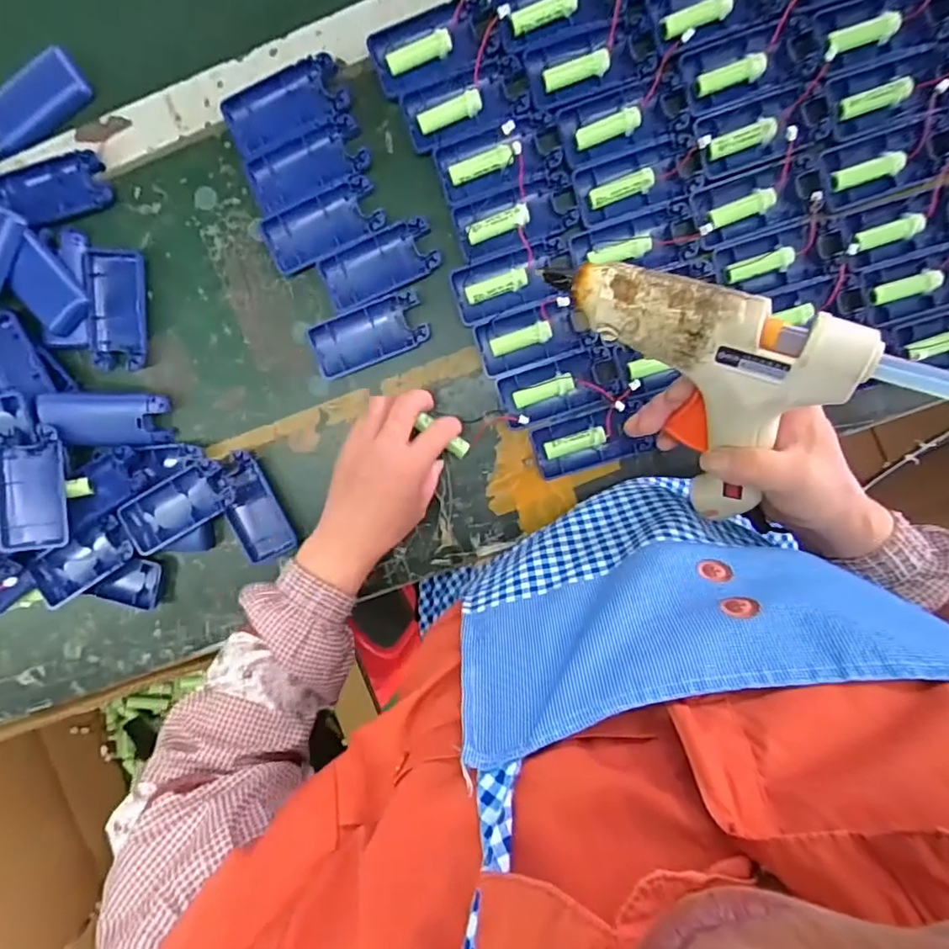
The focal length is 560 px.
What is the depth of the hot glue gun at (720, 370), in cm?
29.4
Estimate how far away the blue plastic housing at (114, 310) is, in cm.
44.8
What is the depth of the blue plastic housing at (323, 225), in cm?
43.5
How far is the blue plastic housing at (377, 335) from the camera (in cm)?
44.2
